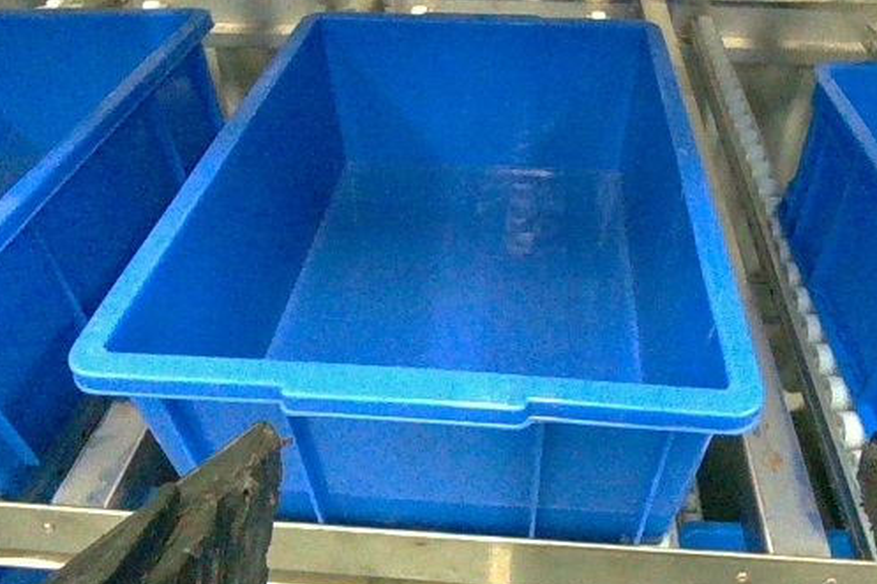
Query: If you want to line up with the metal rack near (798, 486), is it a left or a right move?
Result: Right, that's it.
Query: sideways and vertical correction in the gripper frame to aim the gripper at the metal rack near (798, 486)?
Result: Move the gripper 19.1 centimetres right and 27.7 centimetres down.
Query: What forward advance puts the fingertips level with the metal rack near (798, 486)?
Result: Roughly 26.3 centimetres ahead of the tips.
